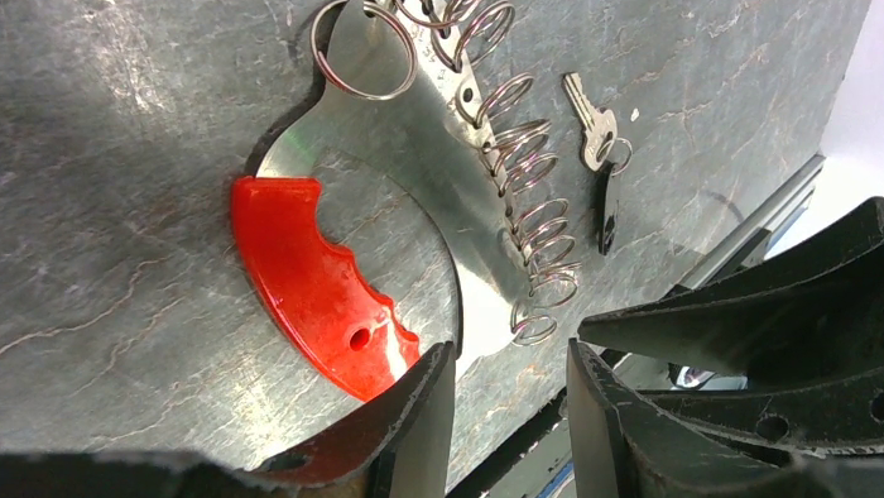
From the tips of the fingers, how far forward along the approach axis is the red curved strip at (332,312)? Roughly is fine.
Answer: In the pointing direction, the distance still to close between the jaws and the red curved strip at (332,312) is 1 cm.
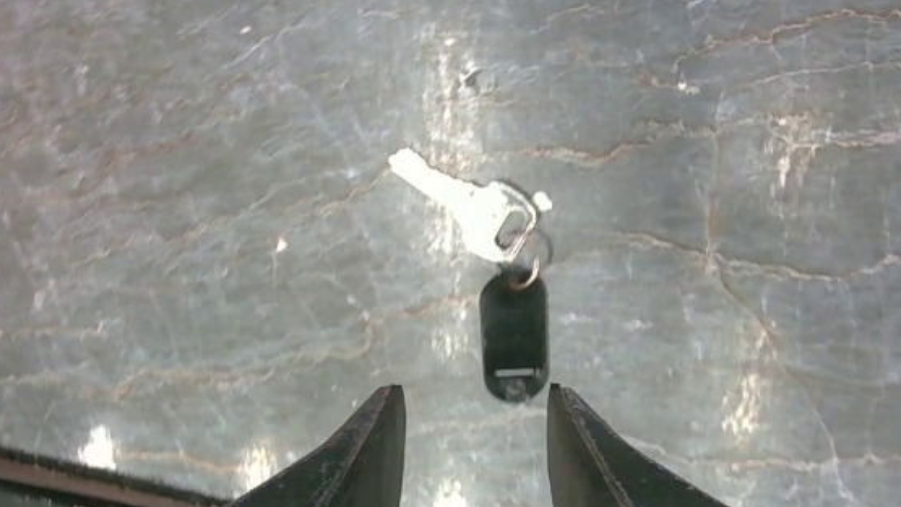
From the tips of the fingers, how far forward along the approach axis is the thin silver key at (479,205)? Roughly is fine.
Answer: In the pointing direction, the distance still to close between the jaws and the thin silver key at (479,205) is 9 cm.
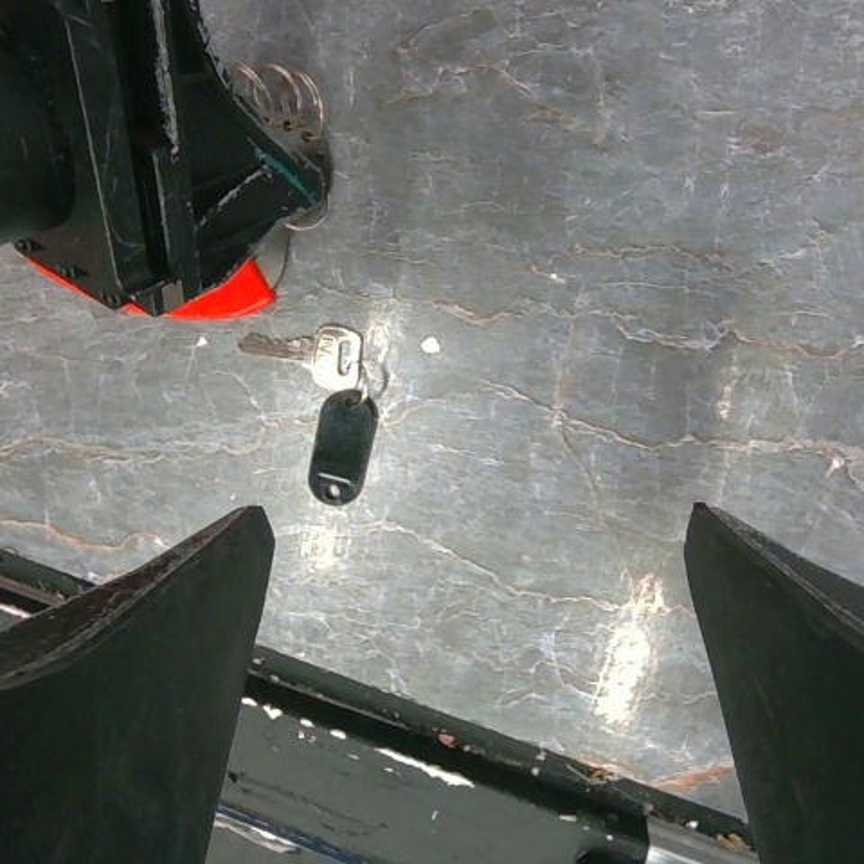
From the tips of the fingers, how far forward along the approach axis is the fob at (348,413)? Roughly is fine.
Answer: In the pointing direction, the distance still to close between the jaws and the fob at (348,413) is 13 cm.
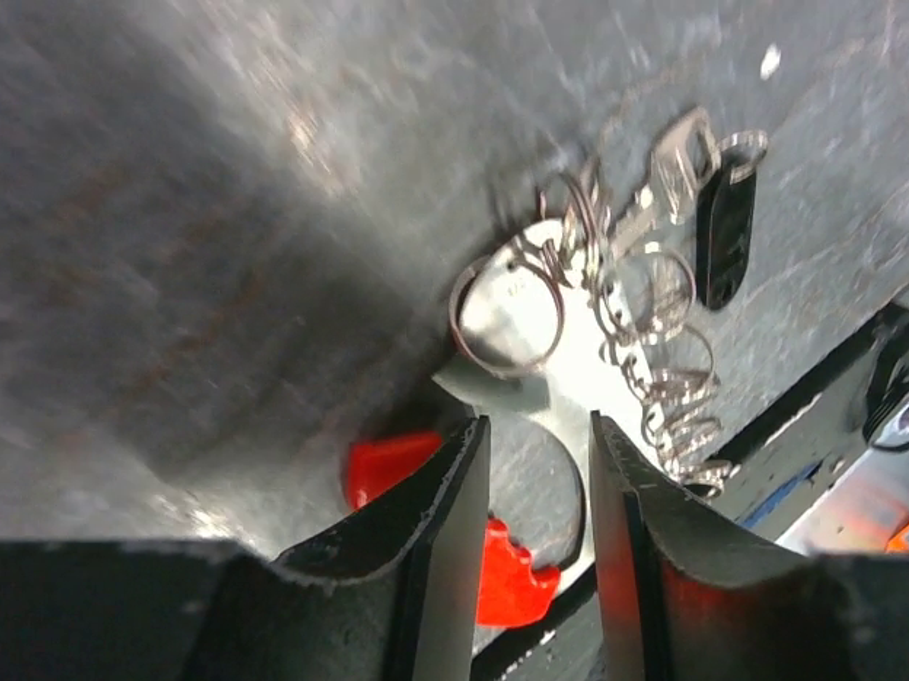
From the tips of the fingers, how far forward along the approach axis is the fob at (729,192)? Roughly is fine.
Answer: In the pointing direction, the distance still to close between the jaws and the fob at (729,192) is 5 cm.
